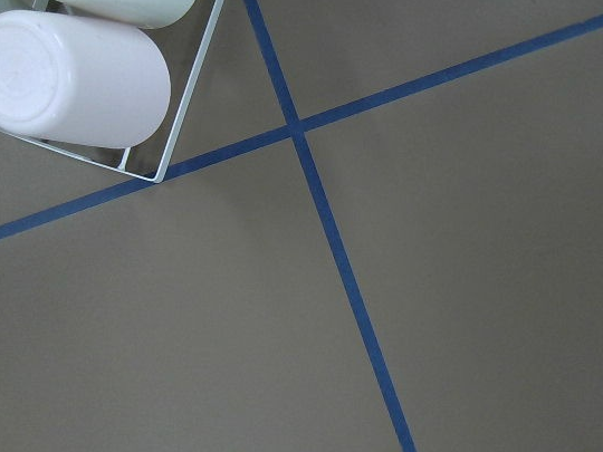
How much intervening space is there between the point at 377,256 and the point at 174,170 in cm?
16.8

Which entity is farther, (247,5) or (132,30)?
(247,5)

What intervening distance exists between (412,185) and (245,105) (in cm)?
14.1

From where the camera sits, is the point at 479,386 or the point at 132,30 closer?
the point at 132,30

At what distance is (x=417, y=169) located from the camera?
15.40 inches

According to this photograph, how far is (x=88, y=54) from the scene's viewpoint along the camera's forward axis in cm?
25.3

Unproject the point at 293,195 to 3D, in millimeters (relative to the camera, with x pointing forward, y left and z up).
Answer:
(395, 6, 23)

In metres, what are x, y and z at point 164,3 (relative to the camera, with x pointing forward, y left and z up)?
(0.299, 0.078, 0.127)

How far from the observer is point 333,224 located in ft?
1.29

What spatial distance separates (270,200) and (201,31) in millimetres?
140

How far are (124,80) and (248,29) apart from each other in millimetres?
154

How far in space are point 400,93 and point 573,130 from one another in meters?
0.13

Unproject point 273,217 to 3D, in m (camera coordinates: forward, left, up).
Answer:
(0.395, 0.022, 0.007)

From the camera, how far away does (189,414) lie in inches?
15.51

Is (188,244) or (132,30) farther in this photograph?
(188,244)

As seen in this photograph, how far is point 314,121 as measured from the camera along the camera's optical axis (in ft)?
1.30

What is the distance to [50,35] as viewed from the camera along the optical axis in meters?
0.24

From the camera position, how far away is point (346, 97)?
0.40 m

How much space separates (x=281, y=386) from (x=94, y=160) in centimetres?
22.2

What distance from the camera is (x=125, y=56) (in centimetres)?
27.8

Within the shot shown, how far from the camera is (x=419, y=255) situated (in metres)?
0.39
